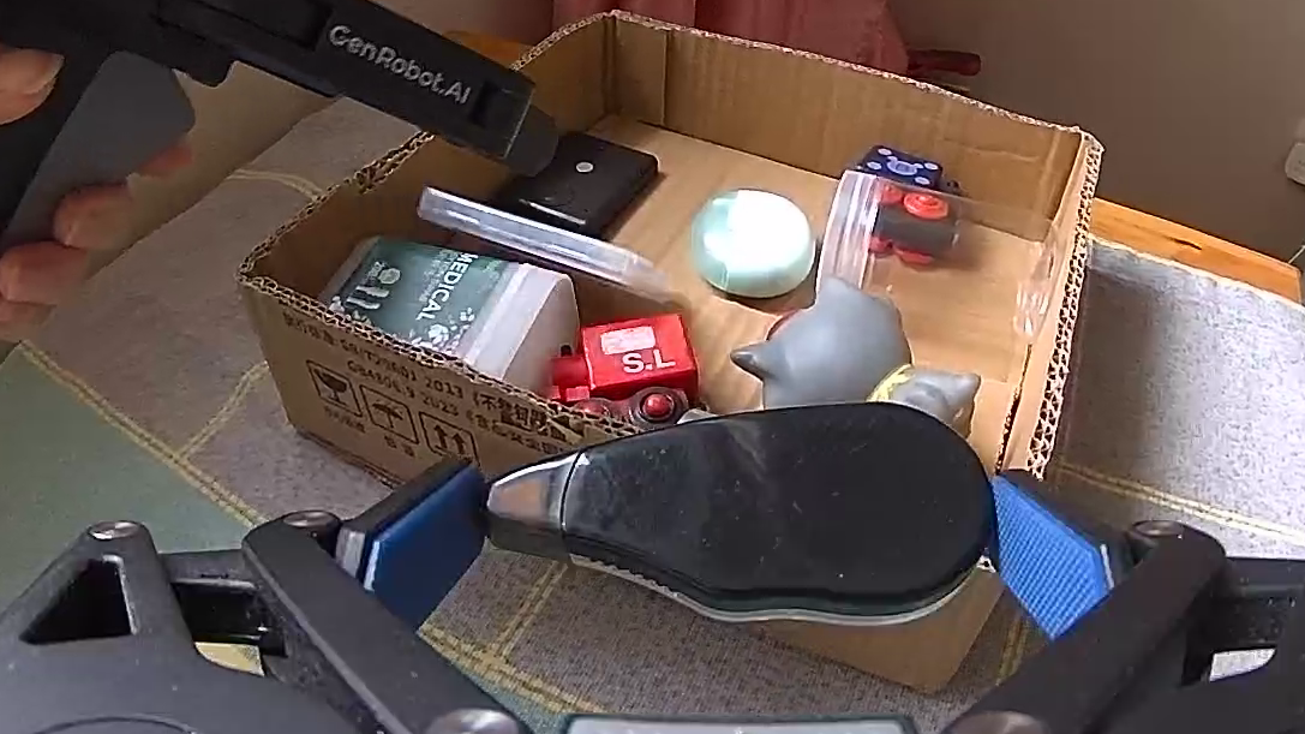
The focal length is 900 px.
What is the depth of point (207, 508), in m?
0.280
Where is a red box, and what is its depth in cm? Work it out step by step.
Pixel: (645, 352)
Endpoints: (557, 357), (694, 358)
Size in the image = √((694 - 557)² + (358 - 357)²) = 137 px
Actual size ≈ 4.7 cm
Depth = focal length × actual size / size in the image = 900 × 4.7 / 137 = 30.9 cm
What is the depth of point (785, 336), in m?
0.294
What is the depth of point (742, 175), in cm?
44.4
